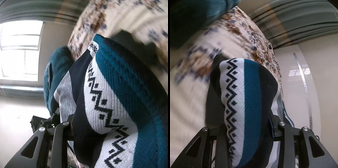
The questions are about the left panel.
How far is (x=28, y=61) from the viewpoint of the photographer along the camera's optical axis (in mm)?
1565

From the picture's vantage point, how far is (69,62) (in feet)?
2.46

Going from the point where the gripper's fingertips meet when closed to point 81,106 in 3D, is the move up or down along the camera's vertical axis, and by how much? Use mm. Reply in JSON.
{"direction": "up", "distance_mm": 23}

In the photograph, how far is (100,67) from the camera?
0.07 m

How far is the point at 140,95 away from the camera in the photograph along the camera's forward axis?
0.153ft

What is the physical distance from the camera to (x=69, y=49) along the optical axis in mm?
986

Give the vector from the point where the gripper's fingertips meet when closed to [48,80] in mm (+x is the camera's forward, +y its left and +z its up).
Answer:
(623, 367, 81)

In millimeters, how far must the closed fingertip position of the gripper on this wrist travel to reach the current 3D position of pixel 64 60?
711

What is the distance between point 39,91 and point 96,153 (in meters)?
2.32

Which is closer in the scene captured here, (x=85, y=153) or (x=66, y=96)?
(x=85, y=153)

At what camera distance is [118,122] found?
0.05m

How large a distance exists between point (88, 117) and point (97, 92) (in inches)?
0.83

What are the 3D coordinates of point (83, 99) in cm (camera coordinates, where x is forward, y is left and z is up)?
(7.0, 0.1, -1.4)

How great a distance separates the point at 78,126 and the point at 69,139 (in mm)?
22

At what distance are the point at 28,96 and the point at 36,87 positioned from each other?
0.35 m

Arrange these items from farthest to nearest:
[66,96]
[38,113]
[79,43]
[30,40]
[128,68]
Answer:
1. [38,113]
2. [30,40]
3. [79,43]
4. [66,96]
5. [128,68]

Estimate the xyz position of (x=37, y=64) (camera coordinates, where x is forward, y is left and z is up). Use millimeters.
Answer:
(1710, 1172, 493)

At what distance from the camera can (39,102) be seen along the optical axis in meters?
1.98

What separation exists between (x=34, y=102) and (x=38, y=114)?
37.3 cm

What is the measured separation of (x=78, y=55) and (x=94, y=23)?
331 millimetres

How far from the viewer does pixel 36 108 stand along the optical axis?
1.77 m

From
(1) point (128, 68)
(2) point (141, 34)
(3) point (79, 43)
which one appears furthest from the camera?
(3) point (79, 43)

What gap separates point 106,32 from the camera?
0.38m

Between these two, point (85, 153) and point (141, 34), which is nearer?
point (85, 153)

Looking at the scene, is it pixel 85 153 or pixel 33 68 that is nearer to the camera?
pixel 85 153

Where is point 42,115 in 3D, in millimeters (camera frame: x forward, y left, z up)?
(1719, 1081, -781)

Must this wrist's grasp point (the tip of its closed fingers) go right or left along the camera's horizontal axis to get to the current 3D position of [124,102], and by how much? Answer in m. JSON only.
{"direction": "right", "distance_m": 0.019}
